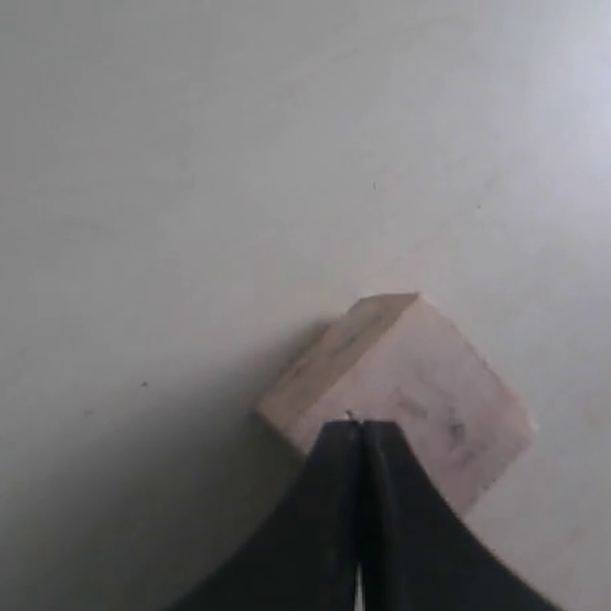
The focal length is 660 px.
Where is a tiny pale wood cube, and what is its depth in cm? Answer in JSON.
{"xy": [394, 361], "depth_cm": 13.5}
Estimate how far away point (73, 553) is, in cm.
14.0
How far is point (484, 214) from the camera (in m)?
0.198
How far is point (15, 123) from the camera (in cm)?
14.7
